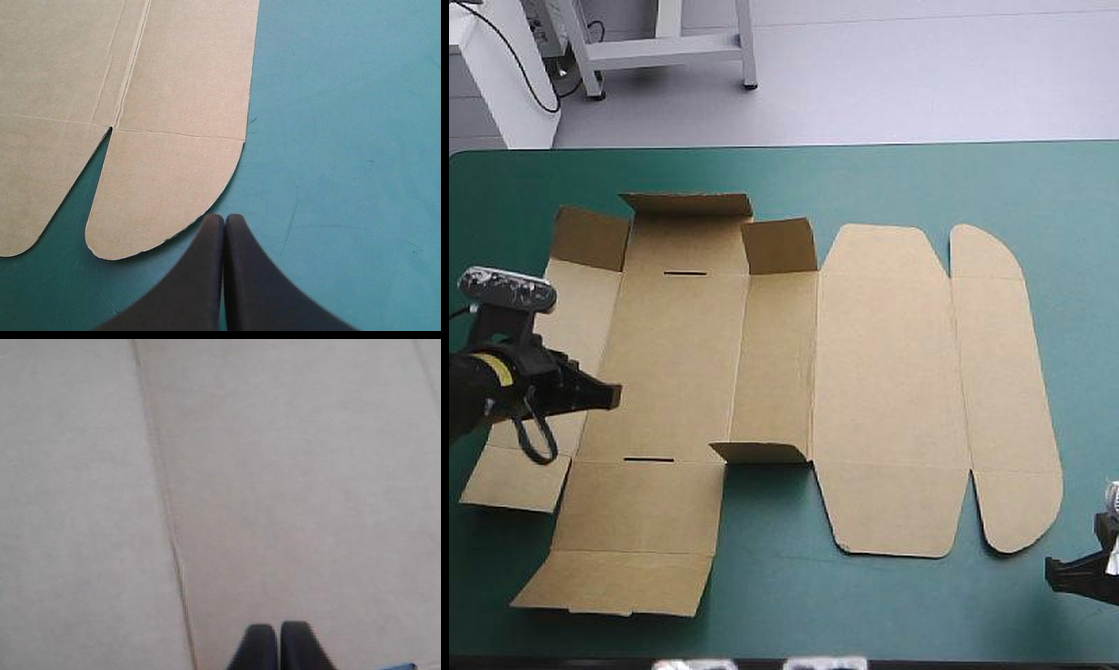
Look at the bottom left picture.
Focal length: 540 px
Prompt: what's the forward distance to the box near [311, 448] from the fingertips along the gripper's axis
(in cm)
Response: 21.5 cm.

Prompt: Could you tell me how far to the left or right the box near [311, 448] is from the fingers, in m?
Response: Right by 0.023 m.

